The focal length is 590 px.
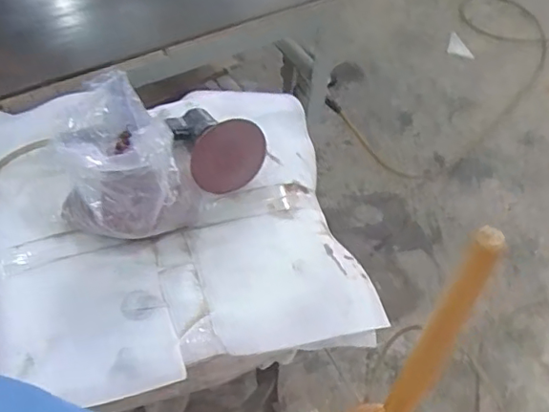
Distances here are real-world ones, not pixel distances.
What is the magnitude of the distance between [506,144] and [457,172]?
0.21m

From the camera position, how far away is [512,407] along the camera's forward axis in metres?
1.49

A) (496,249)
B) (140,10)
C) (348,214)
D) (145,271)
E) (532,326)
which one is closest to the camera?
(496,249)

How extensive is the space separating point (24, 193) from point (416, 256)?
115.3 centimetres

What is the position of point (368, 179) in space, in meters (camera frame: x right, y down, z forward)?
(0.294, -0.084, 1.845)

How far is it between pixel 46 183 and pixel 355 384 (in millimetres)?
952

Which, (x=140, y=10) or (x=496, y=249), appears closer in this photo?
(x=496, y=249)

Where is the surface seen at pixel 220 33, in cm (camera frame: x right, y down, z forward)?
(-10.3, -32.7, 111.5)

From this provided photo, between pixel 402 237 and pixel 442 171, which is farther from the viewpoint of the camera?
pixel 442 171

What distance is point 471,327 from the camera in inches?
65.08

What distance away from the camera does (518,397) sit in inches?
58.87

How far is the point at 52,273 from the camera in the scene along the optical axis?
78.2 cm

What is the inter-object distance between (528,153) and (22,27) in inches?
62.16

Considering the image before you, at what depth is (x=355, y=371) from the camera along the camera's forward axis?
1476 millimetres

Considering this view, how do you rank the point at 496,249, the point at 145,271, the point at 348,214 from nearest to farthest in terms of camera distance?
1. the point at 496,249
2. the point at 145,271
3. the point at 348,214

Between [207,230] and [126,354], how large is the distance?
20.3cm

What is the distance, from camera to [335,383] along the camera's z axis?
4.823 ft

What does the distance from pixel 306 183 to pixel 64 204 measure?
1.214ft

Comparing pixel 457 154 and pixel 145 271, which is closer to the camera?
pixel 145 271

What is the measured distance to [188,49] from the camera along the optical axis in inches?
42.68

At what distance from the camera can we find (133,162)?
26.59 inches

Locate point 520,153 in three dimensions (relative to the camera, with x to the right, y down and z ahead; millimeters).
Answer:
(822, -175, 1958)

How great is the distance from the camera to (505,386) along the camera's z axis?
4.947 feet
